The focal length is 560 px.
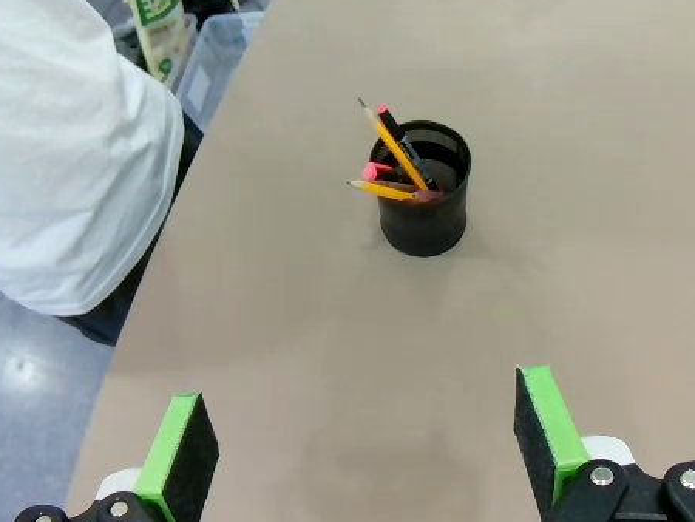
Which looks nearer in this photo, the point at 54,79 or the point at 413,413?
the point at 413,413

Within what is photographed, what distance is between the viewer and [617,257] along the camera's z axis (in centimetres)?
48.9

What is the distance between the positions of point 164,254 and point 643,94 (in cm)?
55.5

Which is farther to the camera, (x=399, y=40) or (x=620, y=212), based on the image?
(x=399, y=40)

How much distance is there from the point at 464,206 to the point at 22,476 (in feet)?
5.42

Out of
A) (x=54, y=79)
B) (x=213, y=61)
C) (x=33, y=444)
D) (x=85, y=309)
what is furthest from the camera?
(x=213, y=61)

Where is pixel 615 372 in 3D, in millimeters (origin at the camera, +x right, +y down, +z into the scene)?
(235, 100, 449)

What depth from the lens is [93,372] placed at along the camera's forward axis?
5.120 ft

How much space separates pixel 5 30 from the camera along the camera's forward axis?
0.43 m

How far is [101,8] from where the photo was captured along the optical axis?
2356mm

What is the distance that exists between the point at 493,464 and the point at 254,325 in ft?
0.81

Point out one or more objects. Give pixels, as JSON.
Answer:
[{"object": "pen holder", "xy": [425, 190]}]

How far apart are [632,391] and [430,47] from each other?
0.44 metres

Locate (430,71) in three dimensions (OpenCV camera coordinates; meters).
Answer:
(0.094, -0.214, 0.607)

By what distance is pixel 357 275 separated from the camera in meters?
0.52

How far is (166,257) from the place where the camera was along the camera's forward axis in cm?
56.0

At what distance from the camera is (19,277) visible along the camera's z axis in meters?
0.60

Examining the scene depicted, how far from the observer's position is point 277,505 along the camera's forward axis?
1.469ft
